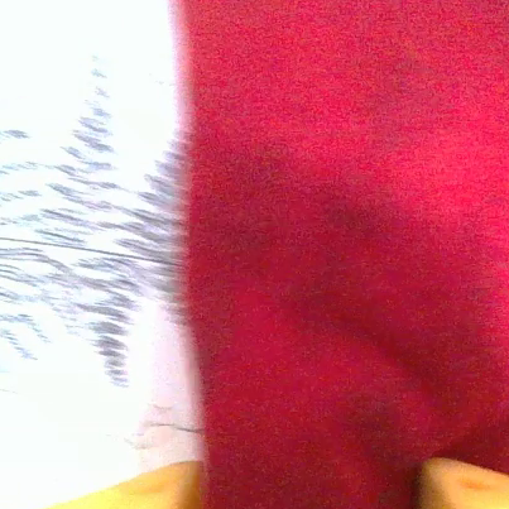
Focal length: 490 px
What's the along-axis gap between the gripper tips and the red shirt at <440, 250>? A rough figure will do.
3 centimetres more.
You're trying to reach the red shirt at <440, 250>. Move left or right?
I'm going with right.
